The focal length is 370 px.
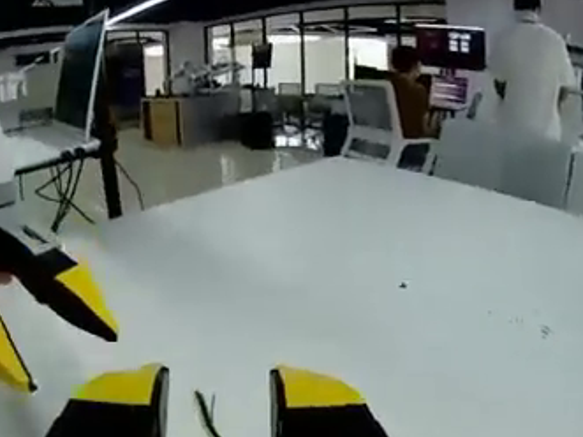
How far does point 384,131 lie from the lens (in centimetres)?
222.3

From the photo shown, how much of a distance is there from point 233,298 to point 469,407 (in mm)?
299

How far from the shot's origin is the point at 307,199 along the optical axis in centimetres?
80.1

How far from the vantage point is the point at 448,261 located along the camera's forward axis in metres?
0.551

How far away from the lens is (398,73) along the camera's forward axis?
222.6 cm

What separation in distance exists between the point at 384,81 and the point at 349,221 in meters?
1.630

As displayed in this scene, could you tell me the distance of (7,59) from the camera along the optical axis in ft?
12.739

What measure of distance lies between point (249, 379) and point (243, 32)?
19.893 ft

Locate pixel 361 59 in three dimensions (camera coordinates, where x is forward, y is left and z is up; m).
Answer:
(5.390, -1.190, 2.441)

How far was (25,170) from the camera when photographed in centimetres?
50.2

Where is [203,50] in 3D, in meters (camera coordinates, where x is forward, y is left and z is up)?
(5.412, 1.319, 2.706)

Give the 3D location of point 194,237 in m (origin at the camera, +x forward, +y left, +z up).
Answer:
(0.604, 0.160, -0.031)

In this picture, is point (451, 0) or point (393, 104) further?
point (451, 0)

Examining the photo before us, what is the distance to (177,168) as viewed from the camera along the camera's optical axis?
385.3 centimetres

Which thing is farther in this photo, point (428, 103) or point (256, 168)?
point (256, 168)

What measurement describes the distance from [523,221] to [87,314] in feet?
2.751

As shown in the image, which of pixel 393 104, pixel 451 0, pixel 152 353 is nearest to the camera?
pixel 152 353

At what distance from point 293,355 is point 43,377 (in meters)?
0.251

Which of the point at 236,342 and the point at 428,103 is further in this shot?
the point at 428,103

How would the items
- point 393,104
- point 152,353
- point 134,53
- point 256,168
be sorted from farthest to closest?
point 134,53, point 256,168, point 393,104, point 152,353

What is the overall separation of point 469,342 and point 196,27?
238.84 inches

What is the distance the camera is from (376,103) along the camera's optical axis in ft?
7.171

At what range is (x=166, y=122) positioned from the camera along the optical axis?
4.867 metres
